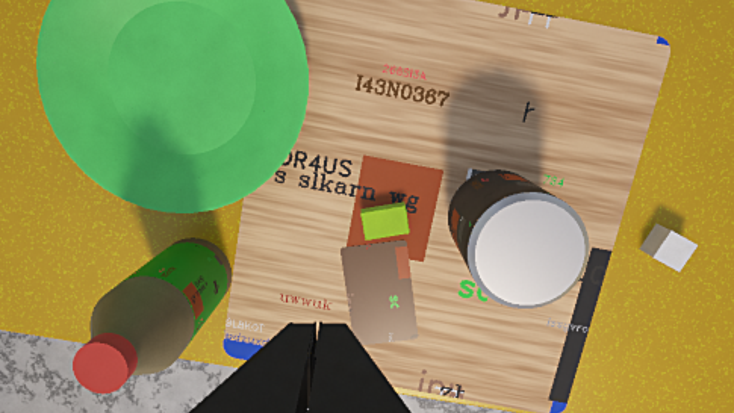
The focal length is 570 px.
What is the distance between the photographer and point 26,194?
0.459m

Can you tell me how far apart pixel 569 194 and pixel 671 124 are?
0.090 m

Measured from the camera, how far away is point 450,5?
0.425m

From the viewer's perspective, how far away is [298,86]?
41.7 cm

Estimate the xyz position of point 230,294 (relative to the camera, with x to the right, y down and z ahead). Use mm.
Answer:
(-113, 73, 471)

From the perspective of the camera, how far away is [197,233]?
0.463 meters

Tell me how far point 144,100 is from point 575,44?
0.326m

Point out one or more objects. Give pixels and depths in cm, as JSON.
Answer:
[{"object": "block", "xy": [385, 221], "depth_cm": 44.2}, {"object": "card", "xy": [380, 292], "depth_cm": 46.8}, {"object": "bottle", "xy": [153, 315], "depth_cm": 33.9}, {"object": "cube", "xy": [668, 247], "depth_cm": 43.3}, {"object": "can", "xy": [518, 239], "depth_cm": 34.5}, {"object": "plate", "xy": [173, 76], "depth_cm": 43.4}]

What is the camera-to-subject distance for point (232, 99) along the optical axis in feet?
1.432

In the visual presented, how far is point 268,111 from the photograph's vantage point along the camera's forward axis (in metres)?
0.432

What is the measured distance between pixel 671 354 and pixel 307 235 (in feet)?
1.041

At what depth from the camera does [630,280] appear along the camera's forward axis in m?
0.464

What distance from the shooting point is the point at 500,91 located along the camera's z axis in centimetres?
43.6

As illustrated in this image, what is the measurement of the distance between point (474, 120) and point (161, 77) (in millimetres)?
239

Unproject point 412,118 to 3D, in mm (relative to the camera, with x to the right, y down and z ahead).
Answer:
(34, -67, 441)
